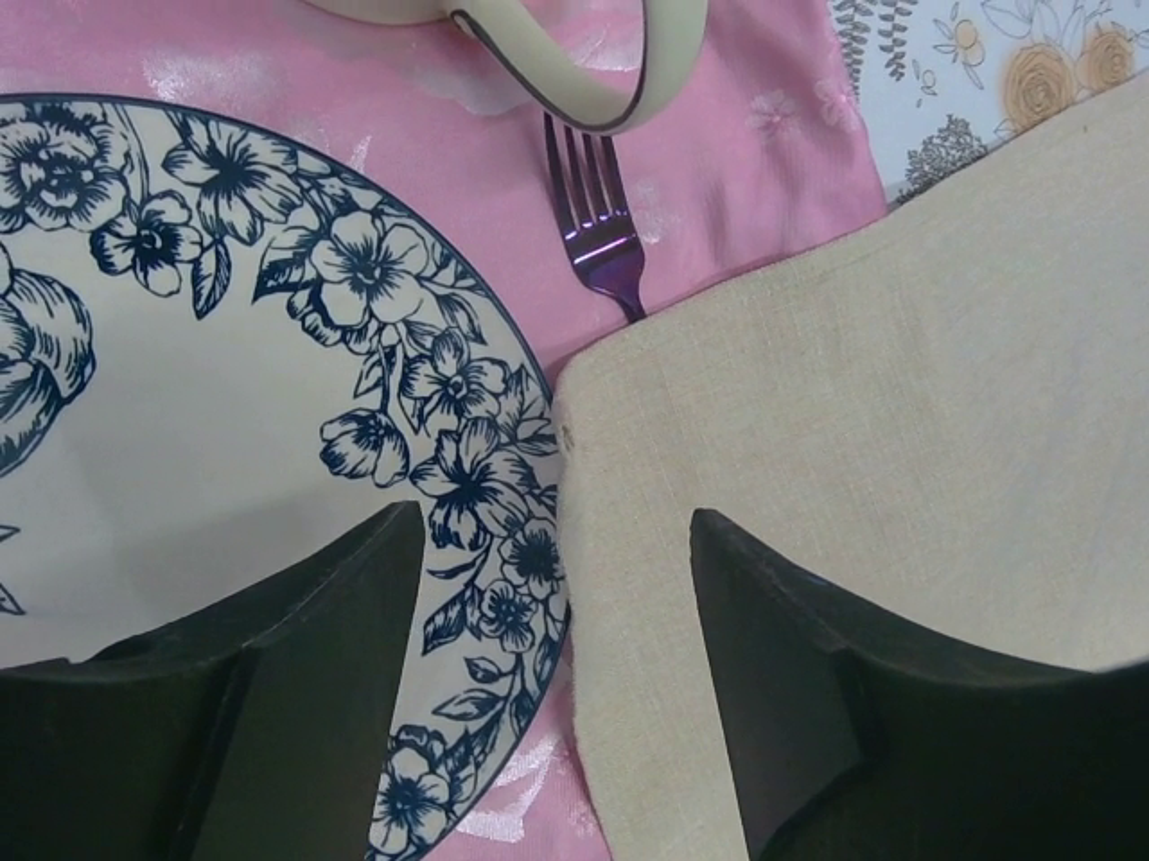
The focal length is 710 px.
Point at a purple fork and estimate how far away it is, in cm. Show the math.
Position in the image: (596, 225)
Edge pixels: (559, 227), (626, 208)
Apparent size = sqrt((626 - 559)^2 + (227 - 208)^2) = 70 px
True size: about 2.2 cm
Depth = focal length * true size / apparent size = 710 * 2.2 / 70 = 22.3 cm
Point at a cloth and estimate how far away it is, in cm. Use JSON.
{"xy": [756, 171], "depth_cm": 22.3}
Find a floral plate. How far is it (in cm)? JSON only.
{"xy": [309, 368], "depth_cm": 18.7}
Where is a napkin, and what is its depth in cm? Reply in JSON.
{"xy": [911, 402], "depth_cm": 25.1}
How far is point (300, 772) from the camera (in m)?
0.082
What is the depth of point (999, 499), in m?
0.291
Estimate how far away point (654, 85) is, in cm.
14.3
